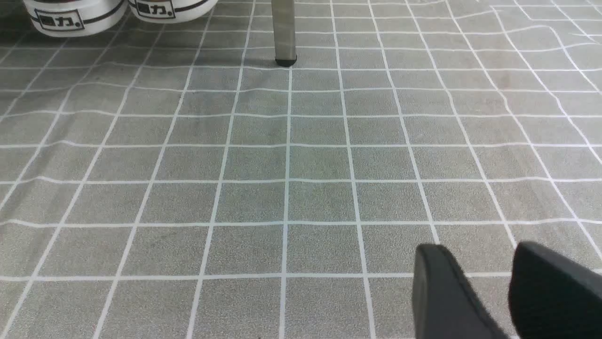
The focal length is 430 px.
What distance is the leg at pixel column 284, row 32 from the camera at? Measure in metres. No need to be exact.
roughly 0.40 m
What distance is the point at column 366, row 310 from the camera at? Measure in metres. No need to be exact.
roughly 0.24 m
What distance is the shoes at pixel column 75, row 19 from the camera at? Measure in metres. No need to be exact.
roughly 0.38 m
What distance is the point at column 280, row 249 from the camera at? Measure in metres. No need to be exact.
roughly 0.27 m
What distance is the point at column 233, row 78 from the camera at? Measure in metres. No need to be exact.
roughly 0.41 m
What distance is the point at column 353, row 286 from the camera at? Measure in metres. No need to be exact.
roughly 0.25 m
